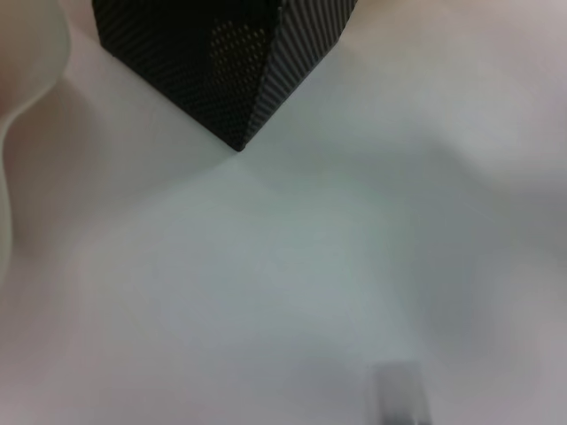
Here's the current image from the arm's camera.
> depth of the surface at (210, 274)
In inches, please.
approx. 7.6 in
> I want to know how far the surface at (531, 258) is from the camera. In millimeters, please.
approx. 217 mm
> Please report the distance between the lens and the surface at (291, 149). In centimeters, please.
approx. 21.5 cm
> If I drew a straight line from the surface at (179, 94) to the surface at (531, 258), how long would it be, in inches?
approx. 6.0 in
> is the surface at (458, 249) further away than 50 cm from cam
nope
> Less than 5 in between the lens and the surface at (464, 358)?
nope
